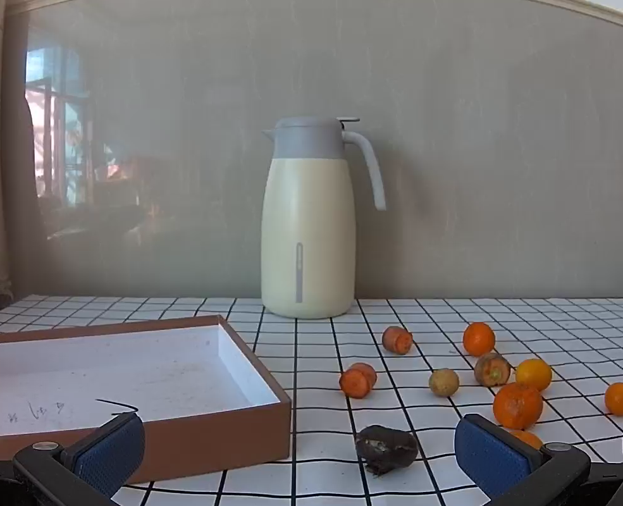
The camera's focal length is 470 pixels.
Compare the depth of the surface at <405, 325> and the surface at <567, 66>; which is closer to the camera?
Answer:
the surface at <405, 325>
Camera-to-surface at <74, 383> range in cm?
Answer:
about 40.9 centimeters
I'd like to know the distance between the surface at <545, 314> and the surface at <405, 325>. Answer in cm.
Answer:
about 24.4 centimeters
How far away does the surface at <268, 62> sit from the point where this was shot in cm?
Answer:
about 73.5 centimeters
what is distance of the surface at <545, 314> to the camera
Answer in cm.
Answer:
about 67.3 centimeters
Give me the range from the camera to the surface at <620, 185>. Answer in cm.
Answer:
about 77.1 centimeters
